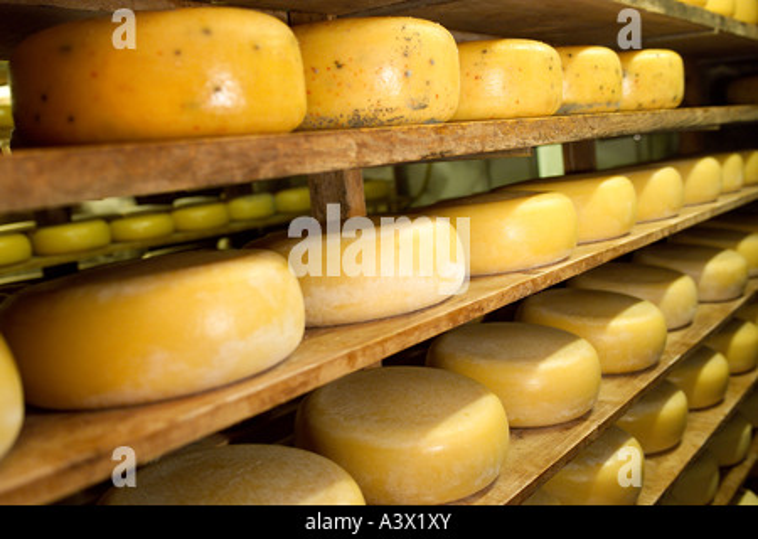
which is nearer, the round cheese located at <240, 480> or the aging cheese on shelf located at <165, 58> Answer: The aging cheese on shelf.
Less than 2 metres between the lens and the spot at <304, 149>? (Y/N) Answer: Y.
depth from camera for the spot at <160, 302>
(Unit: m) Answer: 1.19 metres.
Verify: the spot at <58, 93> has smaller depth from the camera than the spot at <405, 231>. (Y/N) Answer: Y.
What distance separates the aging cheese on shelf located at <165, 58> from the round cheese located at <240, 480>? (Unit: m) Answer: 0.57 metres.
